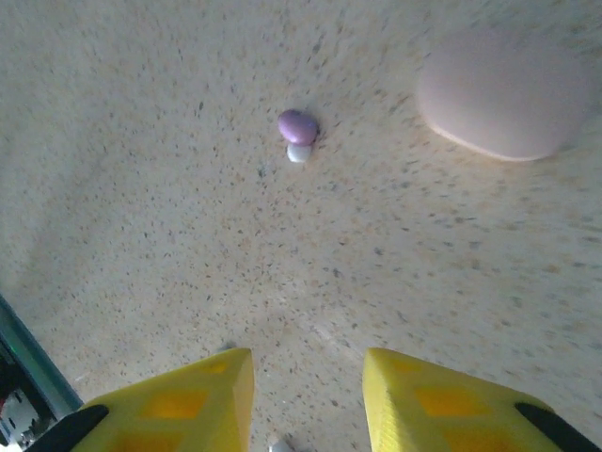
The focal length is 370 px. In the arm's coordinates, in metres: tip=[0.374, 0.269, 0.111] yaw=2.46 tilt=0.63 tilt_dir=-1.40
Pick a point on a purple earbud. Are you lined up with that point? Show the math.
Purple earbud: pixel (297, 125)
Going straight down, the gripper lands at: (405, 289)
Offset right in the image ≈ -0.051 m
Offset up in the image ≈ 0.082 m
Image right, in the arm's axes = (cos(yaw), sin(yaw)) = (cos(2.46), sin(2.46)) = (-0.777, 0.630)
Image up, in the arm's axes = (-sin(yaw), cos(yaw)) = (-0.630, -0.777)
Move = offset right · image right + offset up · image up = -0.051 · (-0.777, 0.630) + 0.082 · (-0.630, -0.777) = (-0.012, -0.096) m
Goal = tip + move = (0.374, 0.269) + (-0.012, -0.096) = (0.362, 0.173) m
Distance to move = √((-0.012)² + (-0.096)²) = 0.097 m
Lined up (within 0.02 m)? 0.097 ≥ 0.02, so no
